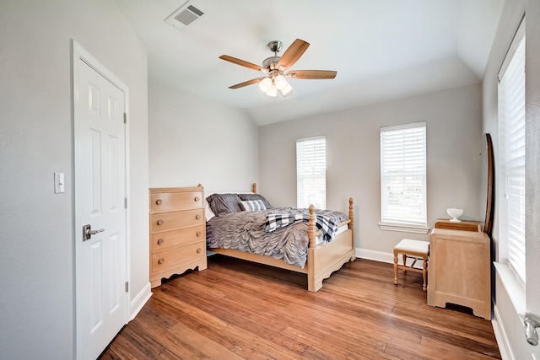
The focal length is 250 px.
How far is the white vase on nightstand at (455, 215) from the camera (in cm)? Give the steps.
Opposite edges: (446, 211), (463, 211)
Physical span ≈ 20.8 cm
Apparent span = 463 − 446 = 17 px
Distance from the camera = focal length × physical span ÷ apparent span = 250 × 20.8 ÷ 17 = 305.9 cm
